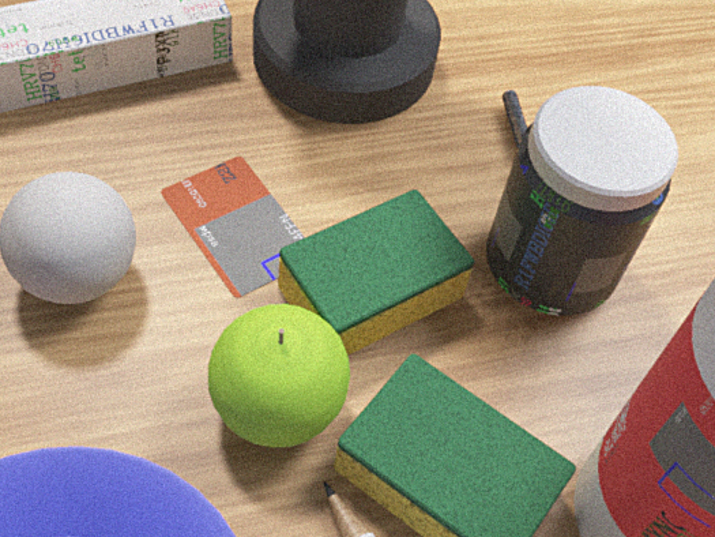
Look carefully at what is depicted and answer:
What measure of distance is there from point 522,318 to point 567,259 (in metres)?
0.057

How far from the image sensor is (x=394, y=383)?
0.466 metres

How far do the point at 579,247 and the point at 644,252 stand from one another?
0.106 metres

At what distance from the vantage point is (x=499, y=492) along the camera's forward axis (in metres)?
0.439

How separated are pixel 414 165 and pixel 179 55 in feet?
0.527

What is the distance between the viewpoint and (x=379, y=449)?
17.55 inches

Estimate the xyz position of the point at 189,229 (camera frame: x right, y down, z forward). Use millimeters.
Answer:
(-93, -22, 544)

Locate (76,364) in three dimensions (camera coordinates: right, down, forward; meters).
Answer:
(-0.141, 0.048, 0.492)

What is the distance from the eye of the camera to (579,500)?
1.527 feet

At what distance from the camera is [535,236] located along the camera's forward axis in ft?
1.595

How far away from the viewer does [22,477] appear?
17.39 inches

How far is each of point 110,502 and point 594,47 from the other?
434mm

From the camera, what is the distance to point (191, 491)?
443 mm

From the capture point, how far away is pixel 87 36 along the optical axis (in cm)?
56.9

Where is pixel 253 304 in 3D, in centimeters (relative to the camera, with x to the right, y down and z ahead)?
(-5.5, 1.9, 52.1)

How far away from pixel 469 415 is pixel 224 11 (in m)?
0.294

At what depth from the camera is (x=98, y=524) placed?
440mm
